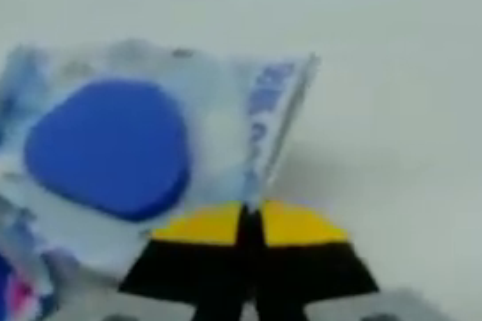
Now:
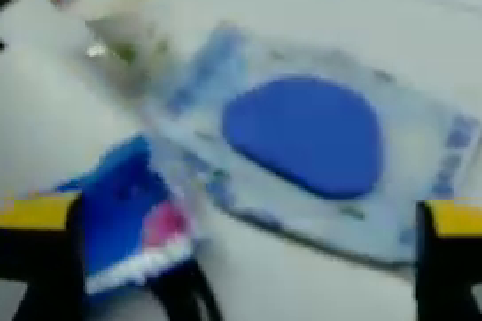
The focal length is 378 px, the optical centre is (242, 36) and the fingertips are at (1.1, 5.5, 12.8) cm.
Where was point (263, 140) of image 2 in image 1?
[63, 168]
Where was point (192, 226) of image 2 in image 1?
[37, 285]
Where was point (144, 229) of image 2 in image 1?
[6, 305]
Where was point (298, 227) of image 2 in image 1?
[100, 262]
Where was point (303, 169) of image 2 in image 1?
[104, 192]
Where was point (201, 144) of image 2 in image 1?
[8, 185]
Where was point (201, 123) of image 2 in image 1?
[7, 162]
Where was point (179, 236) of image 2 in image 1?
[30, 299]
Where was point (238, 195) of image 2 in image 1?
[45, 235]
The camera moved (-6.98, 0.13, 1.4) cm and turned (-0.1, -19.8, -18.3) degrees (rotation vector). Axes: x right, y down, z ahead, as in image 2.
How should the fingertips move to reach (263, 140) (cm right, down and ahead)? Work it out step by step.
Same point in image 1: (63, 168)
Lens distortion: too large to triangulate
Estimated depth ≈ 22.4 cm
Right of the camera = (x - centre x) * depth / focal length = (263 - 242) * 22.4 / 378 = 1.2 cm
Down from the camera = (y - centre y) * depth / focal length = (140 - 36) * 22.4 / 378 = 6.2 cm
Offset = (right, down, depth) - fingertips = (1.2, 6.2, 22.4) - (1.1, 5.5, 12.8) = (0.1, 0.7, 9.6) cm
Would closing now pinch that exact spot? no
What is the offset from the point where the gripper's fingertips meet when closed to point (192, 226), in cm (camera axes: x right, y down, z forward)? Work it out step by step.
Same point in image 1: (37, 285)
Lens distortion: too large to triangulate
Estimated depth ≈ 17.3 cm
Right of the camera ≈ -2.5 cm
Down from the camera ≈ 9.6 cm
Offset = (right, down, depth) - fingertips = (-2.5, 9.6, 17.3) - (1.1, 5.5, 12.8) = (-3.6, 4.1, 4.5) cm
Would closing now pinch that exact spot? no
